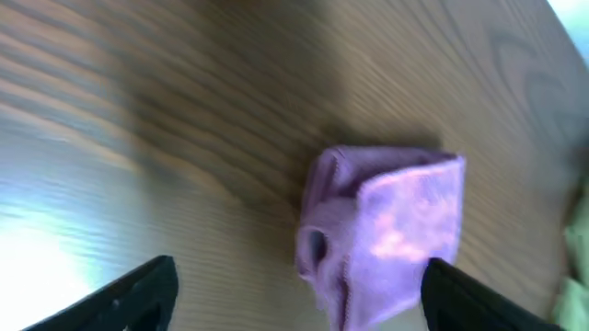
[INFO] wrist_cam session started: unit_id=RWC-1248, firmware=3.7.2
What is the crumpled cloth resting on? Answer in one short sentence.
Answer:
The cloth is resting on a brown wooden surface.
Depth of the surface at (517, 188) from the viewer?
Answer:
38 centimeters
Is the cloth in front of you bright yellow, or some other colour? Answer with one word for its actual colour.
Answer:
Purple
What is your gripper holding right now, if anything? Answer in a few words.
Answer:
Nothing, it's empty.
quick check: the surface at (22, 80) or the purple cloth at (386, 231) closer to cam?
Answer:
The surface at (22, 80)
Which one's further back, the surface at (513, 194) or the surface at (288, 55)?
Answer:
The surface at (513, 194)
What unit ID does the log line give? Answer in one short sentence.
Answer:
The unit ID is RWC-1248.
